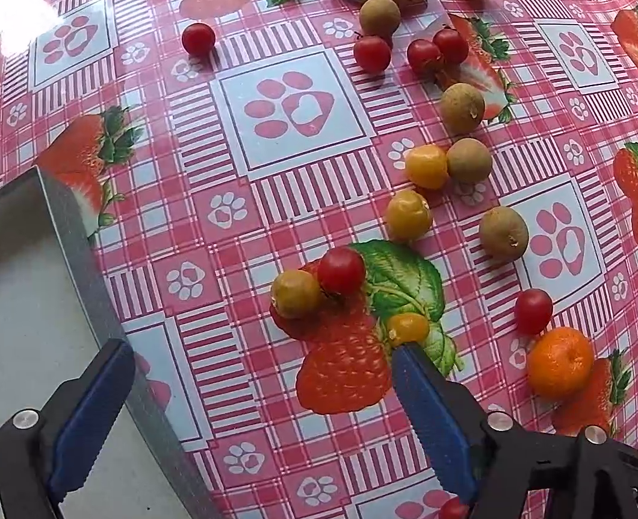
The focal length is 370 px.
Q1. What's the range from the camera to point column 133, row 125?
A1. approx. 18.3 cm

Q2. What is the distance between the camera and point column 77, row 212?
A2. approx. 16.8 cm

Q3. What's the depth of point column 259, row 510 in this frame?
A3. approx. 16.0 cm

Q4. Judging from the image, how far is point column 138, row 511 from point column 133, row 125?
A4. approx. 21.9 cm

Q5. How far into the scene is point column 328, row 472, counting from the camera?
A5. approx. 16.6 cm

